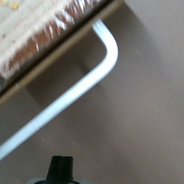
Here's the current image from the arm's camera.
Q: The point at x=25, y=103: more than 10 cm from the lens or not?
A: yes
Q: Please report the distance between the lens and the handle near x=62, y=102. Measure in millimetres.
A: 153 mm
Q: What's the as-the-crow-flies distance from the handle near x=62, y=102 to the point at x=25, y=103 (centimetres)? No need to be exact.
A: 17 cm
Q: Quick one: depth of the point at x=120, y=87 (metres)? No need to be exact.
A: 0.30 m
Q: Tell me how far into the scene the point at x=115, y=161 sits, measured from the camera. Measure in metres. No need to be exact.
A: 0.31 m
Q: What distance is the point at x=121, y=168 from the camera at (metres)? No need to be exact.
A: 0.31 m
